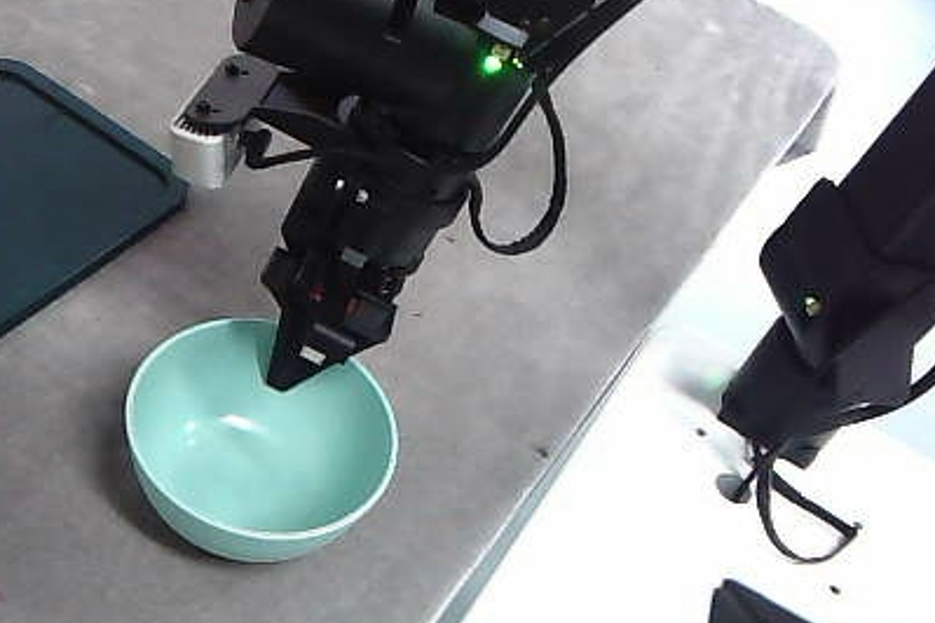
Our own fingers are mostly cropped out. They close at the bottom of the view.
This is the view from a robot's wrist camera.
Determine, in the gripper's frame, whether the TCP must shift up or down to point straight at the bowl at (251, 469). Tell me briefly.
The gripper should go down.
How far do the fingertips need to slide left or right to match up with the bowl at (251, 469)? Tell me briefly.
From here, 0.036 metres to the left.
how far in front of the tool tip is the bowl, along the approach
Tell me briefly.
0.358 metres forward.
